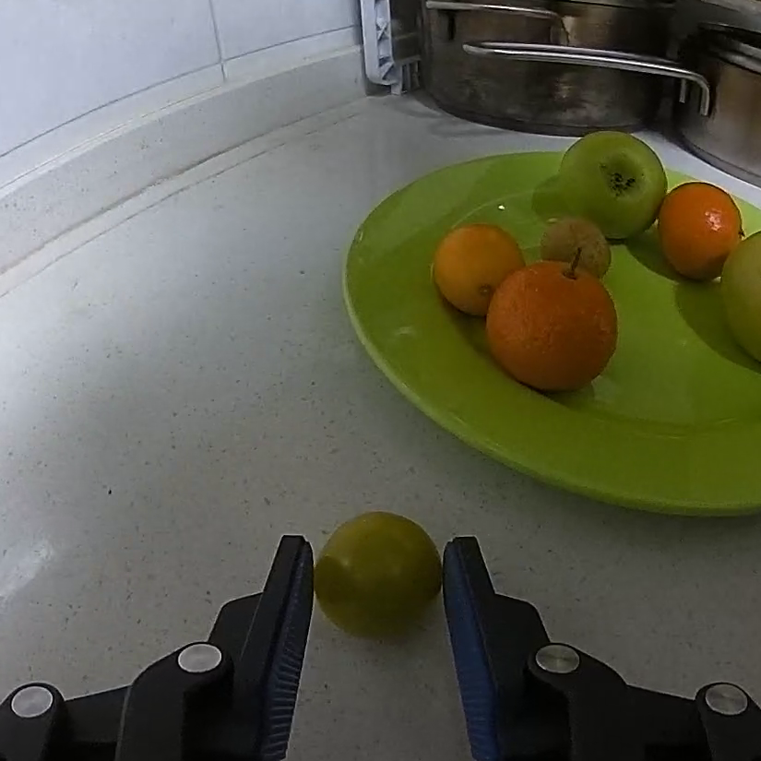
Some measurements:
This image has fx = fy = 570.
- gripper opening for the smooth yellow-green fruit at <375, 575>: 27 millimetres
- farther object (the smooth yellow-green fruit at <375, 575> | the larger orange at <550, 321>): the larger orange
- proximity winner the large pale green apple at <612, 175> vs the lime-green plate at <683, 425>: the lime-green plate
